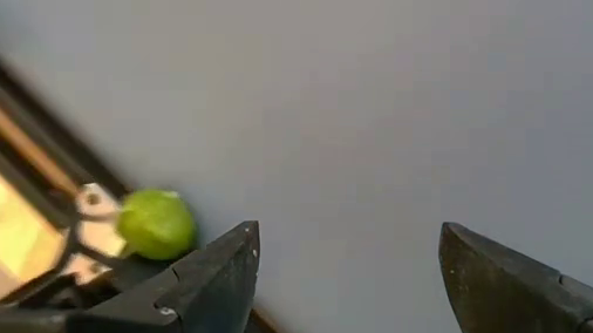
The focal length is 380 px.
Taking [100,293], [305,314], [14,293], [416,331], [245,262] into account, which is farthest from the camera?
[305,314]

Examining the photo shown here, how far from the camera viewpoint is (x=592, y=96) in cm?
19.4

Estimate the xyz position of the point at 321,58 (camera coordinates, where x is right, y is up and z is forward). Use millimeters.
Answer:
(16, 66, 234)

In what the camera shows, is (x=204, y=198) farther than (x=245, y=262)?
Yes

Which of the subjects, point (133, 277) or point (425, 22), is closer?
point (425, 22)

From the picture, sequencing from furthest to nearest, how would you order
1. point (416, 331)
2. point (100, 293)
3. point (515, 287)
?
point (416, 331)
point (100, 293)
point (515, 287)

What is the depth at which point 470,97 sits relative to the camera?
0.699ft

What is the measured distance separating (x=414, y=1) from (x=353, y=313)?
21.1 centimetres

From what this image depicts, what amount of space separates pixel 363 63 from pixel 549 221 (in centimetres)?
14.2

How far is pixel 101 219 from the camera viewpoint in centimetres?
30.0

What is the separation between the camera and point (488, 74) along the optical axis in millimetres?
207

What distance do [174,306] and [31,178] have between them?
0.345m

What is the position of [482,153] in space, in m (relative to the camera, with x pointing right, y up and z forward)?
(0.108, 0.008, 0.219)

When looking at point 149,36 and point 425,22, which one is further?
point 149,36

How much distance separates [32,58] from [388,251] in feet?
1.028

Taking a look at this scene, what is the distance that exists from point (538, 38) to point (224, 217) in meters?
0.229

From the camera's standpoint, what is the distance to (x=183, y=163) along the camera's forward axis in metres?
0.286

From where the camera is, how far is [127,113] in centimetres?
29.1

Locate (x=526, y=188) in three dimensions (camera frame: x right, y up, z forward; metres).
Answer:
(0.133, -0.013, 0.216)

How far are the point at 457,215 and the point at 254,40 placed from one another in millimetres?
168

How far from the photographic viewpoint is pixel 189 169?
28.6cm

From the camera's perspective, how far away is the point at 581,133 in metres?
0.200

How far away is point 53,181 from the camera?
1.062 feet
